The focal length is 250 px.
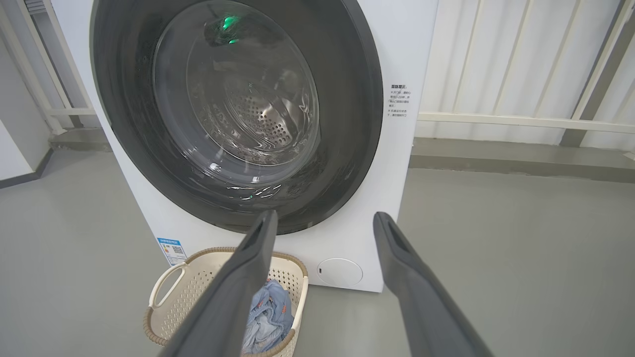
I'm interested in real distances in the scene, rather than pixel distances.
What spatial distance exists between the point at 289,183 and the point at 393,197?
187 mm

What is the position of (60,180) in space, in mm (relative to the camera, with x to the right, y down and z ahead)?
(-1213, 14, 1131)

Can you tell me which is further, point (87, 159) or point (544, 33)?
point (87, 159)

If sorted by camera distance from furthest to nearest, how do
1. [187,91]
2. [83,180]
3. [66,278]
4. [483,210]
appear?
[83,180] > [483,210] > [66,278] > [187,91]

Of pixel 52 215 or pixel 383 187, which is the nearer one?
pixel 383 187

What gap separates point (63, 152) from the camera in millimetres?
1400

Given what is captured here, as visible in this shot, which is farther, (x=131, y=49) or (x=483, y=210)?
(x=483, y=210)

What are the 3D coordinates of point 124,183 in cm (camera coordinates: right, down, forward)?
(-85.4, 2.6, 109.0)

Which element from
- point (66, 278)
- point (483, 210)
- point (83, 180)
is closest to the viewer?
point (66, 278)

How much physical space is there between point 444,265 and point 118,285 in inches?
34.30

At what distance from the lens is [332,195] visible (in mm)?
409

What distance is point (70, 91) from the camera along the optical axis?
1.368 metres

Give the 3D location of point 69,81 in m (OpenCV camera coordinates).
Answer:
(-1.395, -0.547, 1.341)

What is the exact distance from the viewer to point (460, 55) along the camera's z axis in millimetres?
1026

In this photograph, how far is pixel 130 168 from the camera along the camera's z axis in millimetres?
513

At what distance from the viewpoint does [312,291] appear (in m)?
0.606

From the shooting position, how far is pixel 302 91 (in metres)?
0.417

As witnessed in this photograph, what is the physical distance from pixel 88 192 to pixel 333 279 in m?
1.123

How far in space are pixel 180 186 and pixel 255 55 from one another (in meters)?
0.279

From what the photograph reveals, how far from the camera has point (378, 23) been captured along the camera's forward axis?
0.319 m

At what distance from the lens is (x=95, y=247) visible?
75.1 cm

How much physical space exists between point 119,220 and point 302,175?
2.664 feet

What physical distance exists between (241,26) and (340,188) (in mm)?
289
